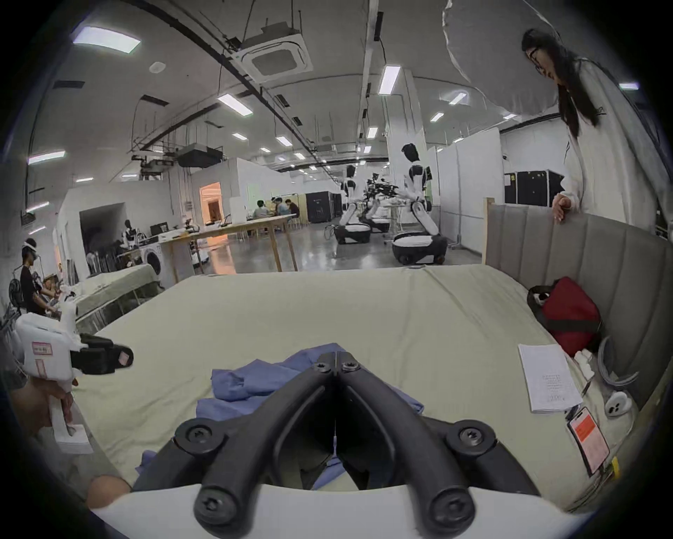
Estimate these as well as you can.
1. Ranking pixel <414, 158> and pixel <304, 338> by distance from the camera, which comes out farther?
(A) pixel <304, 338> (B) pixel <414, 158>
B
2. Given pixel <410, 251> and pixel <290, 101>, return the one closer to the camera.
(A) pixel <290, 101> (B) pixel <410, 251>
B
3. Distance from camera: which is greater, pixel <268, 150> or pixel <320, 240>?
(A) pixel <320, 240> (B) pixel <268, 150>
B
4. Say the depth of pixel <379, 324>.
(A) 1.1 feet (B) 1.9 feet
B
